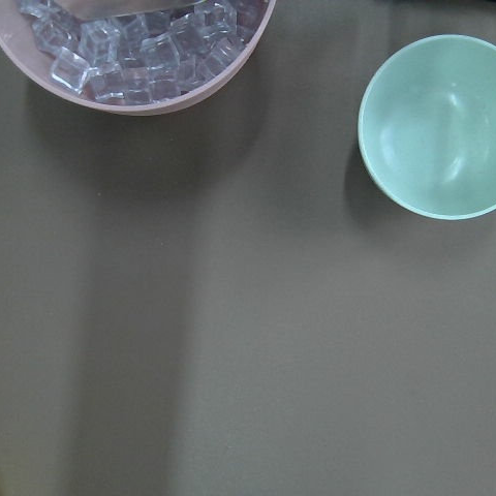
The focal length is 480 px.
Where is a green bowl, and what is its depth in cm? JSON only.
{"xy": [452, 111], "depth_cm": 39.7}
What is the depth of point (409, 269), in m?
0.406
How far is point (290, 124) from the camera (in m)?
0.406
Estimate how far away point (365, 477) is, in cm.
40.4
